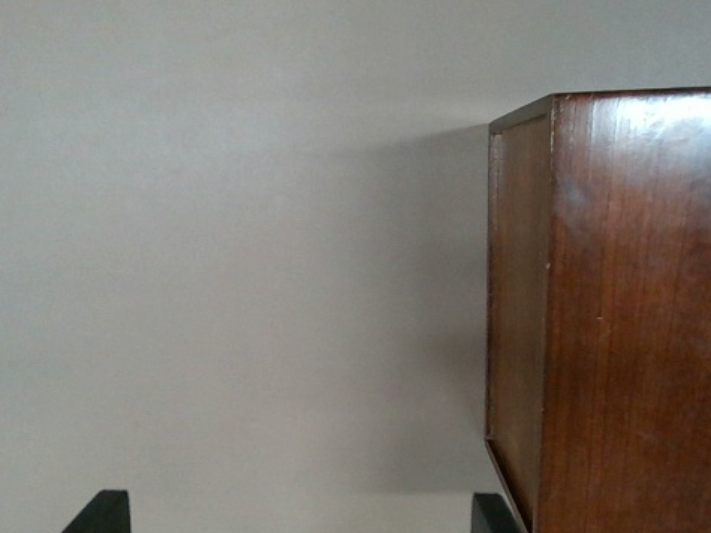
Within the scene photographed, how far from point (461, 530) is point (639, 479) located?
29.5 centimetres

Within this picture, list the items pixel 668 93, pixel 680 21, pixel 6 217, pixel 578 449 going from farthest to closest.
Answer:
pixel 6 217 → pixel 680 21 → pixel 578 449 → pixel 668 93

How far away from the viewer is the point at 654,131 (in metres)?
0.390

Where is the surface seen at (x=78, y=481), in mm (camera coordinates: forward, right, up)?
(668, -333, -258)

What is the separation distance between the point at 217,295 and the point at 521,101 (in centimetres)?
37.5

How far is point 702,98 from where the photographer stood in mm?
387

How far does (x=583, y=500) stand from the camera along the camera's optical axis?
0.428 m

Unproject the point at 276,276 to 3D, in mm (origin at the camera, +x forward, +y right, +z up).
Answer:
(627, -86, -11)

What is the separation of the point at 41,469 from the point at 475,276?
0.558 metres

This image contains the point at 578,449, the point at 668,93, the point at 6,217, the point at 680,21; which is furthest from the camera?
the point at 6,217

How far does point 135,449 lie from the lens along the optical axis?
2.165 ft

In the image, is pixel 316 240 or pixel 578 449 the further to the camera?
pixel 316 240

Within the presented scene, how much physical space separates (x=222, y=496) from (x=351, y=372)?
0.718 ft

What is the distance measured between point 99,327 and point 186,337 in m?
0.100

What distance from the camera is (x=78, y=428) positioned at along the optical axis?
2.160ft

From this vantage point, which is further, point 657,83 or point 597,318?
point 657,83

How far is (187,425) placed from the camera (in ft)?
2.145

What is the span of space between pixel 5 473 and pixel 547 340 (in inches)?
25.48

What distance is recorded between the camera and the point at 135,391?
650 millimetres

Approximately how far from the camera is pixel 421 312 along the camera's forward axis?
62.8 centimetres

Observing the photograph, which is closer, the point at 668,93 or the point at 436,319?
the point at 668,93

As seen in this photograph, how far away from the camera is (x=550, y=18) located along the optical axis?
1.918 feet

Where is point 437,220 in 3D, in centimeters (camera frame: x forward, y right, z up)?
(61.4, 8.5, 4.7)
